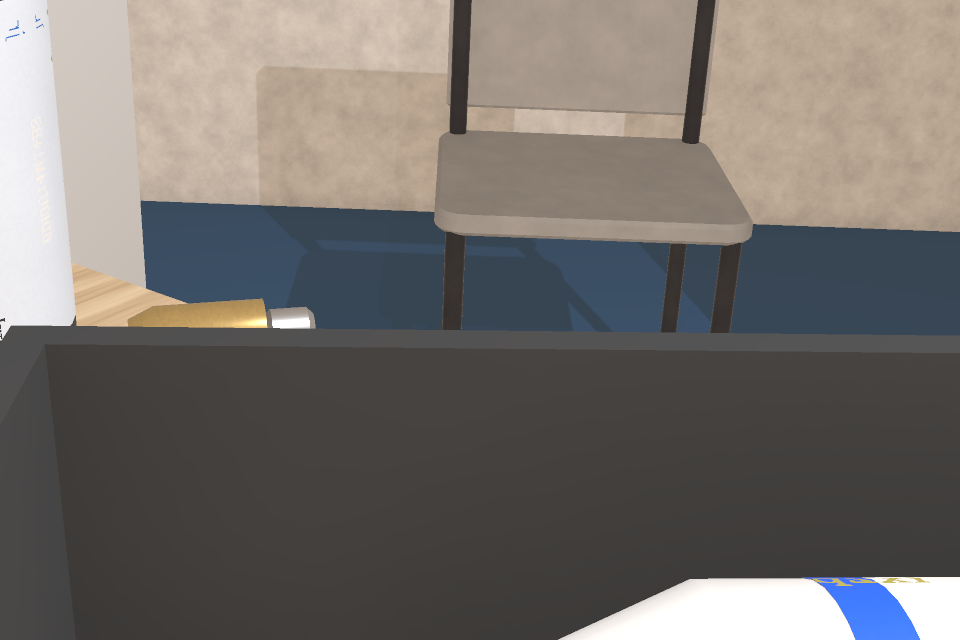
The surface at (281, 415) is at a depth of 20.8 cm.
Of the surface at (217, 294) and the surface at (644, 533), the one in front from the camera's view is the surface at (644, 533).
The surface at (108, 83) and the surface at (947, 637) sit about 113.8 cm from each other.
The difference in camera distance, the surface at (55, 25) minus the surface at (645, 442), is 91.9 cm.
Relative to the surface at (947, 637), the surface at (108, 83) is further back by 103.0 cm.
